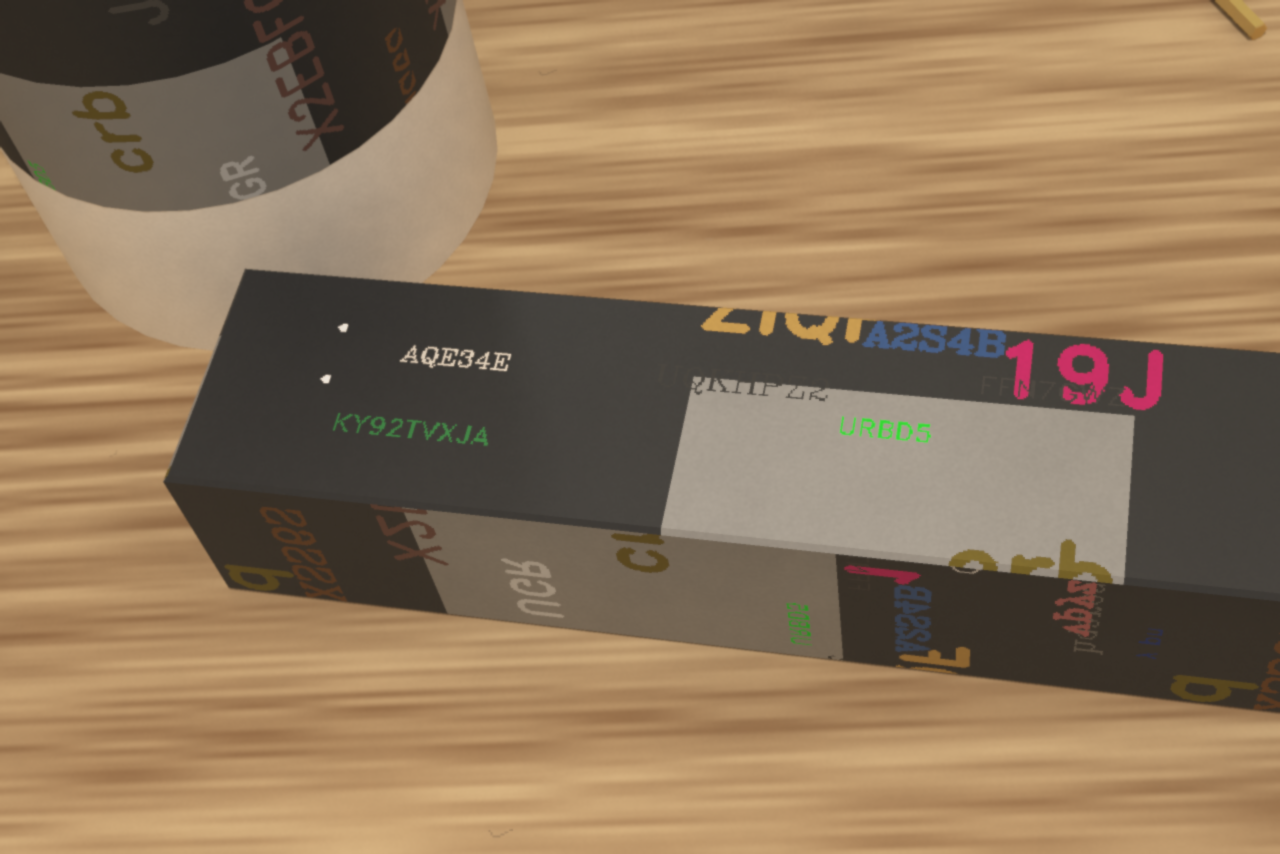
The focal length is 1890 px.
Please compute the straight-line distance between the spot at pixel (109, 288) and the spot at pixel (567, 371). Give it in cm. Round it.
approximately 10 centimeters

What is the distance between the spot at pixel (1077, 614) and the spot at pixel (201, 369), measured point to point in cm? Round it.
approximately 17 centimeters

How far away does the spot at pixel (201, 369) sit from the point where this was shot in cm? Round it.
approximately 35 centimeters

